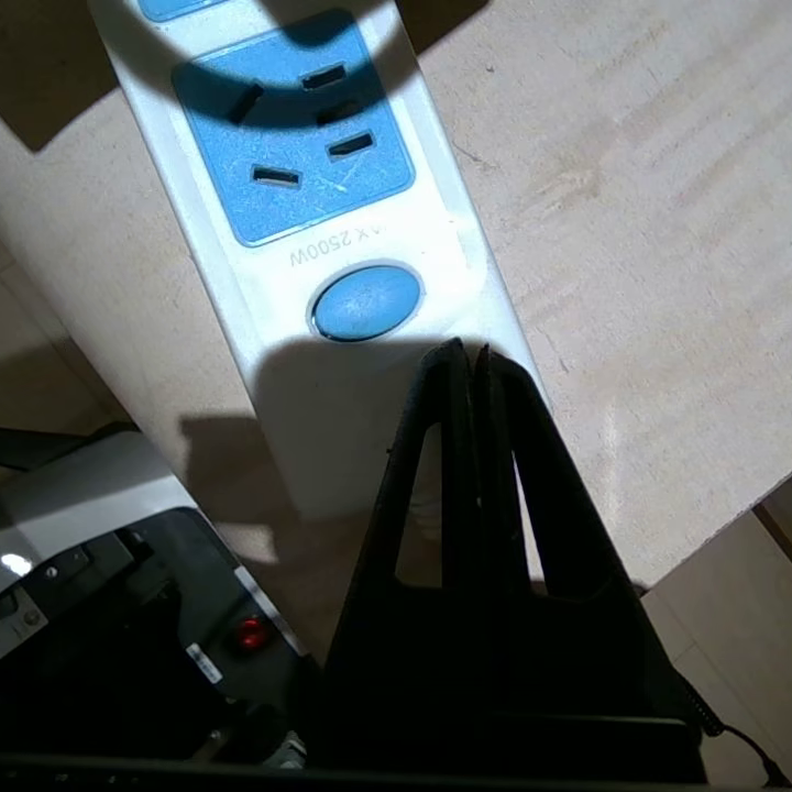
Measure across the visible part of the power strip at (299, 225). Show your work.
True span ≈ 5.1 cm
Edge pixels: (198, 267), (454, 162)
Span in the image = √((454 - 198)² + (267 - 162)²) = 277 px
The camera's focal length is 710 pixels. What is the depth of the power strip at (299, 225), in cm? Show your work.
Distance = focal length · true span / span in the image = 710 · 5.1 / 277 = 13.1 cm
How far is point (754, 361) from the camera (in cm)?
17.5
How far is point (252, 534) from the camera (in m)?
0.161
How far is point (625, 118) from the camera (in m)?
0.173
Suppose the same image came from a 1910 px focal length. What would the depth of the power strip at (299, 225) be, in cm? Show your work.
Distance = focal length · true span / span in the image = 1910 · 5.1 / 277 = 35.2 cm
